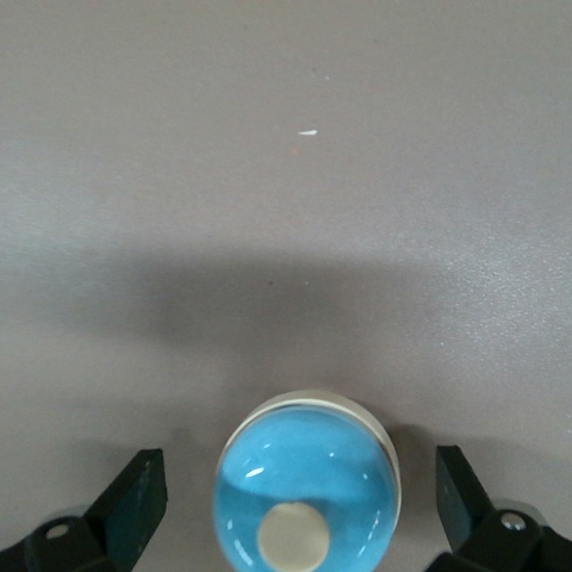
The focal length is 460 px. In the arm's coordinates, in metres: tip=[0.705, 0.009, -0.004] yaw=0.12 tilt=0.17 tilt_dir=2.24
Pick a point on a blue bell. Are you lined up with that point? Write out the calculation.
Blue bell: pixel (308, 489)
Spot straight below the gripper: (300, 455)
Offset right in the picture ≈ 0.007 m
Offset up in the picture ≈ 0.000 m
Picture right, in the arm's axes = (cos(yaw), sin(yaw)) = (cos(0.12), sin(0.12)) = (0.993, 0.120)
Picture up, in the arm's axes = (-sin(yaw), cos(yaw)) = (-0.120, 0.993)
Move = offset right · picture right + offset up · picture up = 0.007 · (0.993, 0.120) + 0.000 · (-0.120, 0.993) = (0.007, 0.001) m
New position = tip + move = (0.705, 0.009) + (0.007, 0.001) = (0.712, 0.010) m
Distance to move = √(0.007² + 0.001²) = 0.007 m
Lined up (within 0.02 m)? 0.007 < 0.02, so yes
